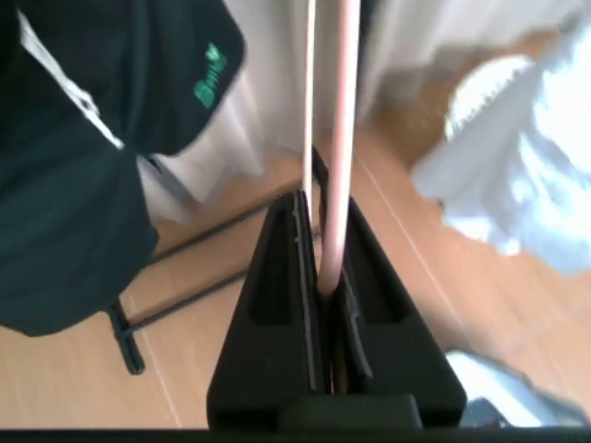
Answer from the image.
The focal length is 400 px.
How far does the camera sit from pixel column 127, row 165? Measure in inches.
20.0 inches

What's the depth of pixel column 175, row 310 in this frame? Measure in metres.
1.197 metres

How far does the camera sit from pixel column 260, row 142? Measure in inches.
46.9 inches

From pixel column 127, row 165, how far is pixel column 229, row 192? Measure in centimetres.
78.6 centimetres

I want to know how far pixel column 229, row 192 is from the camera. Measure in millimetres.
1293 millimetres

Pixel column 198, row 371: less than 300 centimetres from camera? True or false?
true

